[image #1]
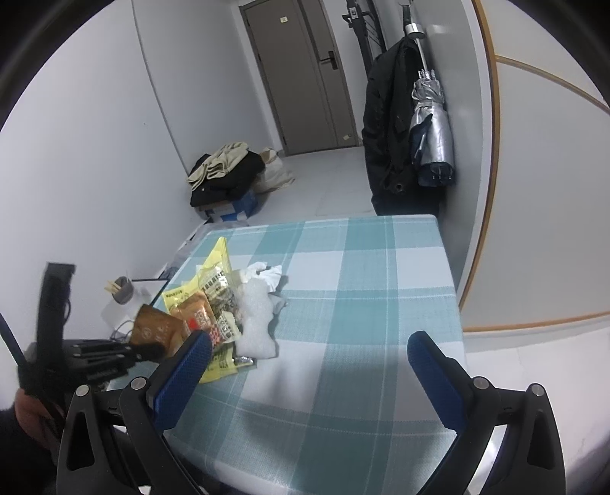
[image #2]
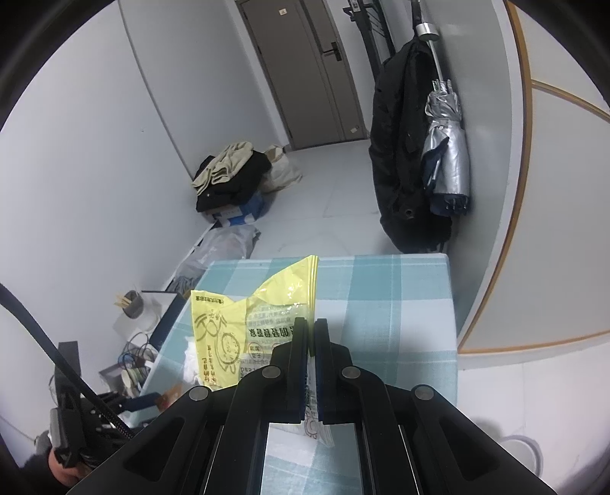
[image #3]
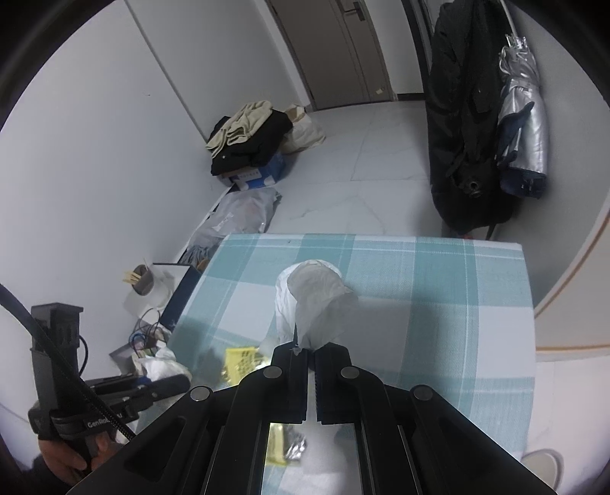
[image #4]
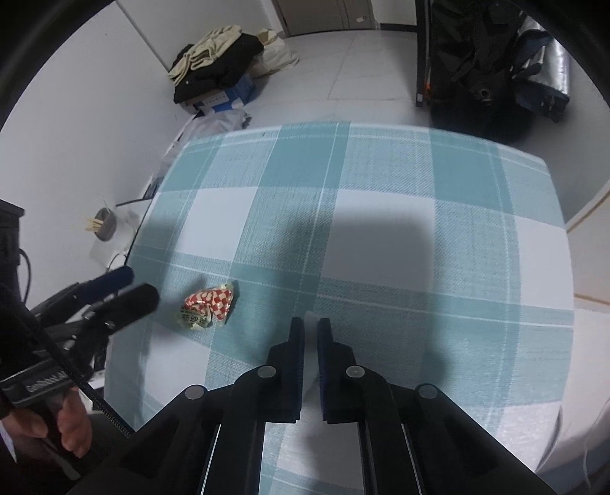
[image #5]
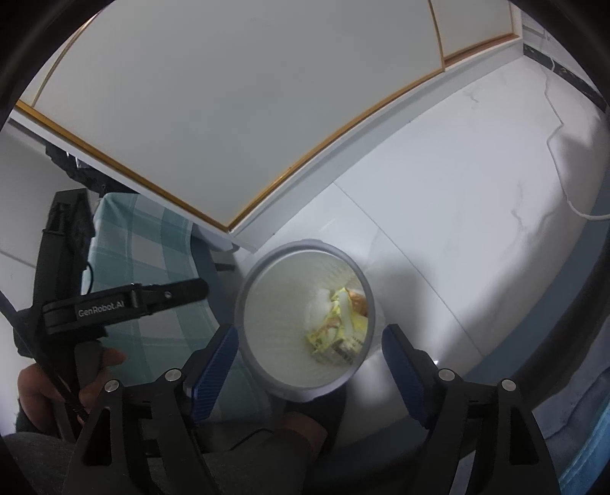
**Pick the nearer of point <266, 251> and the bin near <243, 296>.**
The bin near <243, 296>

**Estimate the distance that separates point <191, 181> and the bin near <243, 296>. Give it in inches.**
10.2 inches

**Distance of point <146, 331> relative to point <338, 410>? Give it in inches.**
14.9 inches

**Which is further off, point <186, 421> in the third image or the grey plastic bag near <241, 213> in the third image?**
The grey plastic bag near <241, 213> in the third image

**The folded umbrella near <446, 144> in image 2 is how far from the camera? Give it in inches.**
10.6 inches

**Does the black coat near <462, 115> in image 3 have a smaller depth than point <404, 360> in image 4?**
No

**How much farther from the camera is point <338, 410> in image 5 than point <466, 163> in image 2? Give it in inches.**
5.2 inches

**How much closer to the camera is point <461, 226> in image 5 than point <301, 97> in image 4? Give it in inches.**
18.9 inches

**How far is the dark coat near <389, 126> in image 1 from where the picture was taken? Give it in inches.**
15.1 inches

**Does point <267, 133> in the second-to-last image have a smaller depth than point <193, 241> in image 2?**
Yes

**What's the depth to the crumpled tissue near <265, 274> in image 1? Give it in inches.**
11.0 inches

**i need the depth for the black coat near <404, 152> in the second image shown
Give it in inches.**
13.9 inches

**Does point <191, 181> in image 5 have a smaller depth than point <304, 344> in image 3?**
No

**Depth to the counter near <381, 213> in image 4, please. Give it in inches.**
6.3 inches

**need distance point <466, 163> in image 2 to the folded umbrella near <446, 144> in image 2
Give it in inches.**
1.8 inches

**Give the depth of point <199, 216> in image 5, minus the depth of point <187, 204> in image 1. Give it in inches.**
-31.8 inches

